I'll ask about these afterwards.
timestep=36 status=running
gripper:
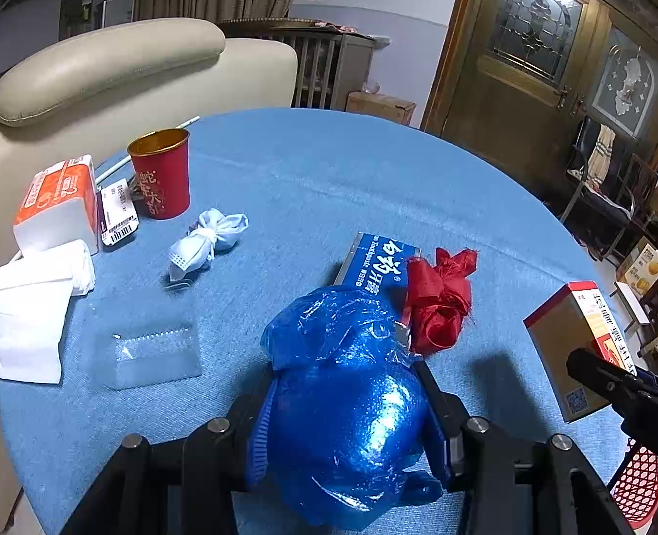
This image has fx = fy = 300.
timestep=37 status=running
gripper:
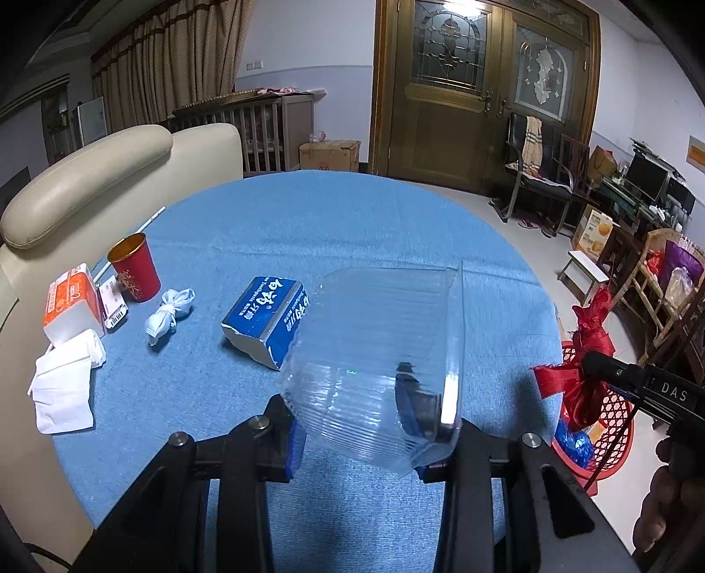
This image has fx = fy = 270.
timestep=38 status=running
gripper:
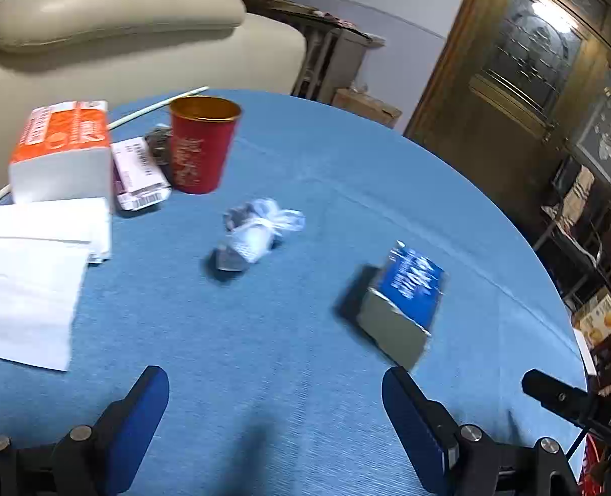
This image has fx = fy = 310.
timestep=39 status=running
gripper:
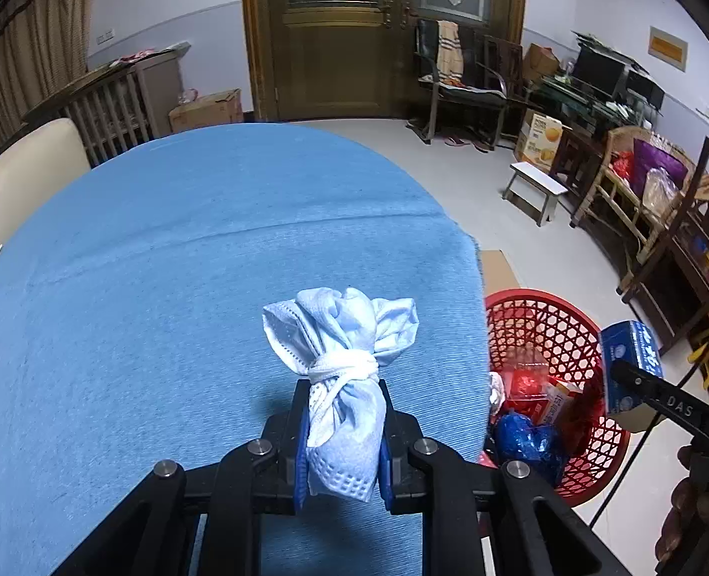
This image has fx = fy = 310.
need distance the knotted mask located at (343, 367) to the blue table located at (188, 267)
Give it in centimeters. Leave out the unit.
21.9
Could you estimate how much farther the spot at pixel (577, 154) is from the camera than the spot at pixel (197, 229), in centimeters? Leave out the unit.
120.3
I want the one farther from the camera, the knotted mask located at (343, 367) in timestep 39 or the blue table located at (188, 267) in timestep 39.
blue table
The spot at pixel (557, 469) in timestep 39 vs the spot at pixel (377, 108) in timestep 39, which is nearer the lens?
spot at pixel (557, 469) in timestep 39
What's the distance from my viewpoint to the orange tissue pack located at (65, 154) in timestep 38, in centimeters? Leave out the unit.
17.0
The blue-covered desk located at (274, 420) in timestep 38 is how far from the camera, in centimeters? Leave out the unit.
15.9
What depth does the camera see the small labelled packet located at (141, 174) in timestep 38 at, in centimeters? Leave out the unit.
25.7
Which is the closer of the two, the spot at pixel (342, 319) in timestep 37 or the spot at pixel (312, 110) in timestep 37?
spot at pixel (342, 319) in timestep 37
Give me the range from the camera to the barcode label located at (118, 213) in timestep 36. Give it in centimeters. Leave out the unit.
26.2
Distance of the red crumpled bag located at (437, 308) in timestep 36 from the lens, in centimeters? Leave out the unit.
19.6
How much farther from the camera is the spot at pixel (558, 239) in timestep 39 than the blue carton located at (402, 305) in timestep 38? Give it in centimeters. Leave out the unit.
113.6
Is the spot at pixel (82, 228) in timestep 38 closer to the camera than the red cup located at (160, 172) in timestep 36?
Yes.
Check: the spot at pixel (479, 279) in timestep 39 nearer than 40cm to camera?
Yes.
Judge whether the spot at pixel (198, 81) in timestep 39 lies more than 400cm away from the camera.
No.
